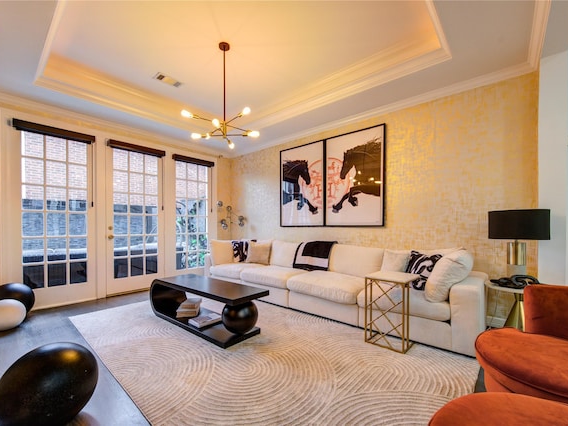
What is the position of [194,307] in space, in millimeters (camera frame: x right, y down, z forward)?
(-985, 1036, 2985)

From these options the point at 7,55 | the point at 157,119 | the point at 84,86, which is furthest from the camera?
the point at 157,119

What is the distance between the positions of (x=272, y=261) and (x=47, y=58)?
11.9 feet

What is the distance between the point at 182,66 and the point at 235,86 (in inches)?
27.4

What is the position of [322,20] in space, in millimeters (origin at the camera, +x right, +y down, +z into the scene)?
(337, -1704, 2443)

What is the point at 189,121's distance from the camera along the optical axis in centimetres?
436

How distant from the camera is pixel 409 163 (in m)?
3.46

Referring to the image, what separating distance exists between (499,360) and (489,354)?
0.20 feet

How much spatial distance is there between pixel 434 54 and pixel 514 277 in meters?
2.17

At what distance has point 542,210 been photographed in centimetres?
226

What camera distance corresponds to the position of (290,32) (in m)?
2.58

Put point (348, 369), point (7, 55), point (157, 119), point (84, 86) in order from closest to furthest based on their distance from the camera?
point (348, 369) → point (7, 55) → point (84, 86) → point (157, 119)

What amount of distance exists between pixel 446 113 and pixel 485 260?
1.68 meters

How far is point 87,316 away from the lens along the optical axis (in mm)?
3152

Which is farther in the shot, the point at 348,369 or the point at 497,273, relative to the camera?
the point at 497,273

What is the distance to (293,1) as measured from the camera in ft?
7.32

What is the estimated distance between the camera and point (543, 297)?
5.65 feet

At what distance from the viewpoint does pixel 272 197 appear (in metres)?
5.11

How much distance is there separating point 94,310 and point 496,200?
15.7 ft

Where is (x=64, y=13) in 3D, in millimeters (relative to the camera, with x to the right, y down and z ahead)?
(-1865, -1693, 2276)

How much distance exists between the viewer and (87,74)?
10.7ft

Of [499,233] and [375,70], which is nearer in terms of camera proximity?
[499,233]

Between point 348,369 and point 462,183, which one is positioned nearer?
point 348,369
